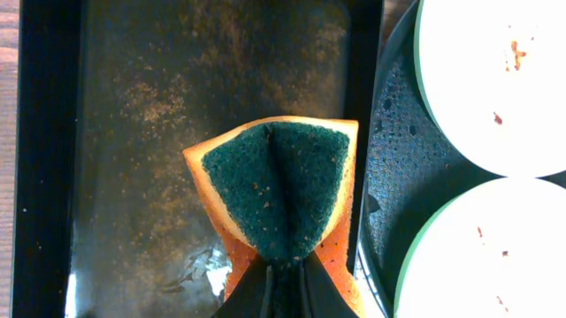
Q1. For this image, determine the depth of the surface at (143,85). (in centimeters) Round it.
A1. 18

Q2. Does the surface at (405,283) sit beyond the 9 cm mark from the camera? Write 1 for yes and 0 for no.
A2. 1

Q3. Report the depth value at the surface at (282,49). (in centimeters) Round it.
A3. 19

